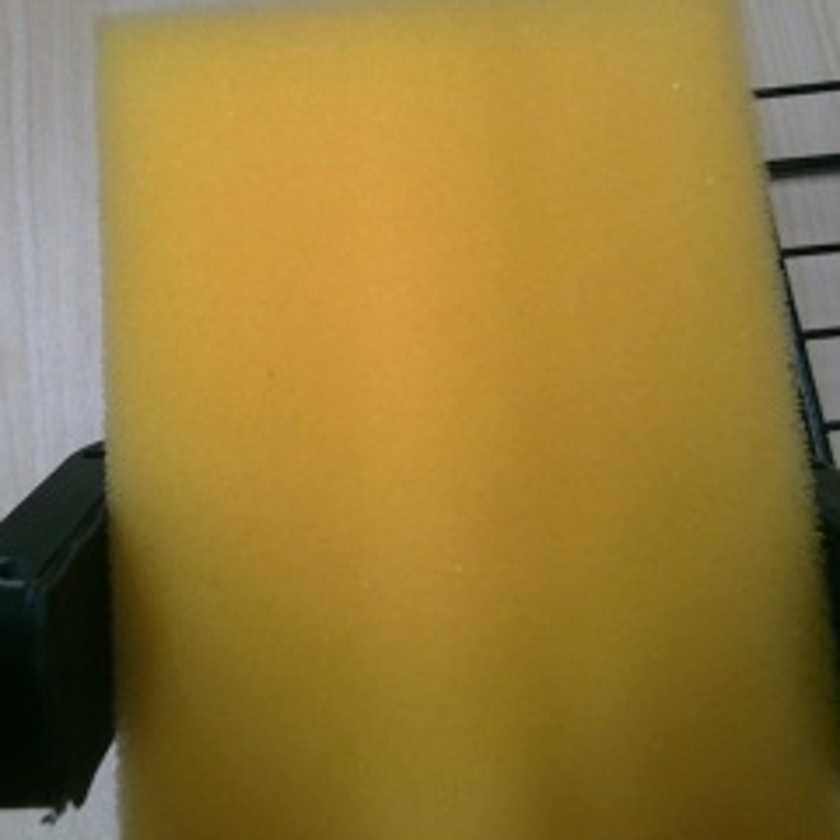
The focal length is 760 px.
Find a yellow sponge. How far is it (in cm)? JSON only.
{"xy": [474, 628], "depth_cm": 6.8}
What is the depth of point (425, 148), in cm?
7.2
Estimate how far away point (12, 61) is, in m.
0.202
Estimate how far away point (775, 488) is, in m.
0.072
